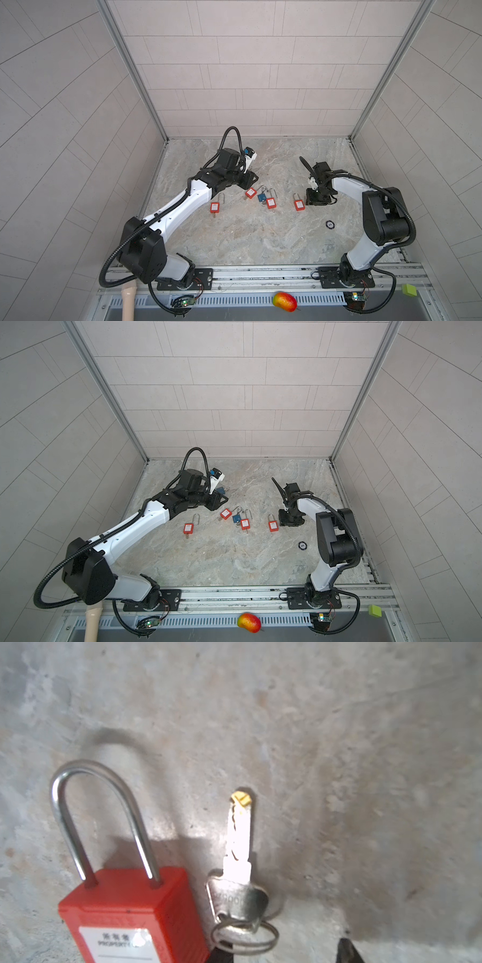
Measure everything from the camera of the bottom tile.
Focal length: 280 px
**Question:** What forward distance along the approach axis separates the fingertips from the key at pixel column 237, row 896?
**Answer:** about 14 millimeters

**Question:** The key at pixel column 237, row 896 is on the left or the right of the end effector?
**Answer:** left

